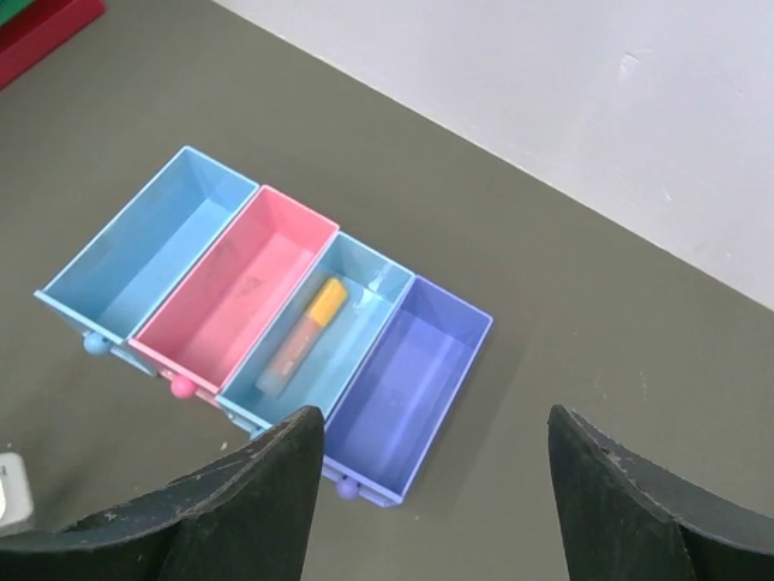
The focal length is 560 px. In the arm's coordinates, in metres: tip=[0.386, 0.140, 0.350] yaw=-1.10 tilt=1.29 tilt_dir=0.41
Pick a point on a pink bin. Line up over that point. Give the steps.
Pink bin: at (199, 335)
Spot straight below the gripper: (356, 531)
Gap right in the picture ≈ -0.144 m
Gap up in the picture ≈ 0.156 m
Picture right, in the arm's axes = (cos(yaw), sin(yaw)) = (cos(-1.10), sin(-1.10)) = (0.454, -0.891)
Picture up, in the arm's axes = (-sin(yaw), cos(yaw)) = (0.891, 0.454)
Move = gap right × picture right + gap up × picture up = -0.144 × (0.454, -0.891) + 0.156 × (0.891, 0.454) = (0.074, 0.199) m
New position = tip + move = (0.386, 0.140) + (0.074, 0.199) = (0.460, 0.339) m
Length of the move = √(0.074² + 0.199²) = 0.212 m
Already lined up (within 0.02 m)? 0.212 ≥ 0.02, so no
